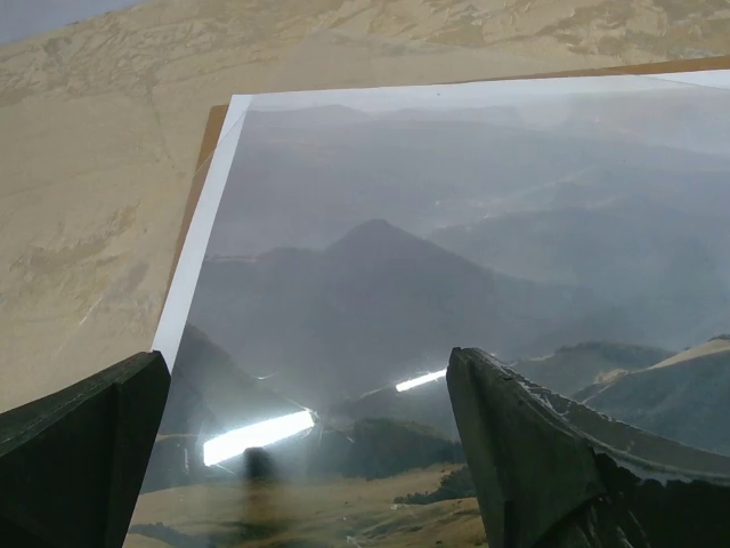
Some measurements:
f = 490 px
**Question:** Is it more than 0.23 meters from the camera to pixel (241, 82)? Answer yes or no.
**Answer:** Yes.

**Question:** Is it more than 0.46 meters from the camera to pixel (203, 240)? Answer yes or no.
**Answer:** No.

**Question:** Is it more than 0.14 meters from the camera to pixel (412, 459)? Answer yes or no.
**Answer:** Yes.

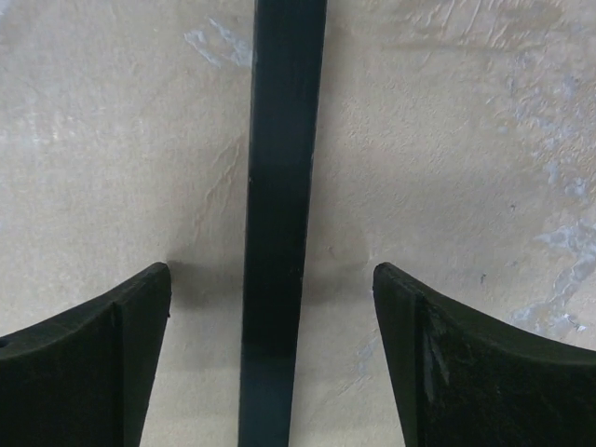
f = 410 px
**Question:** Is it more than 0.077 meters from the camera to pixel (343, 303)? Answer yes or no.
**Answer:** Yes.

**Question:** Is it more than 0.12 meters from the camera to pixel (323, 388)? Answer yes or no.
**Answer:** Yes.

**Question:** Is it more than 0.08 meters from the camera to pixel (385, 408)? Answer yes or no.
**Answer:** Yes.

